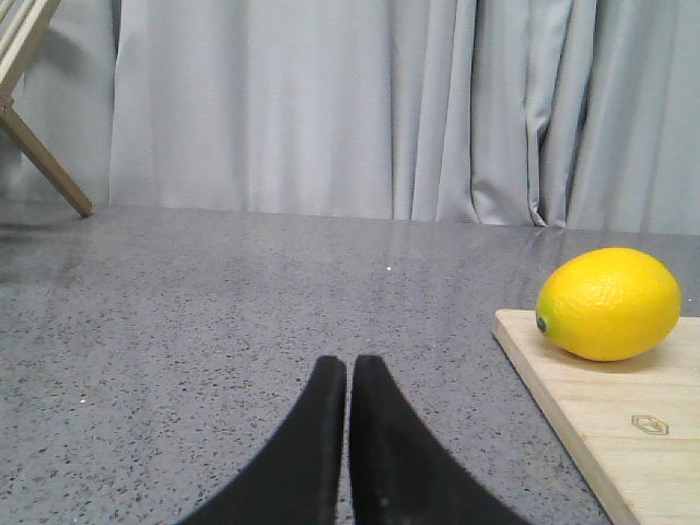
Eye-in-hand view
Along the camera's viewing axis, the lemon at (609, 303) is 30.4 cm out.
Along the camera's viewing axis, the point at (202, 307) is 42.0 cm out.
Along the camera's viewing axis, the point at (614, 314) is 30.2 cm out.
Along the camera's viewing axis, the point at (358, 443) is 9.5 cm out.
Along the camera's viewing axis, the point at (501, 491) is 24.7 cm out.
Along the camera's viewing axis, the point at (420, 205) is 72.2 cm out.
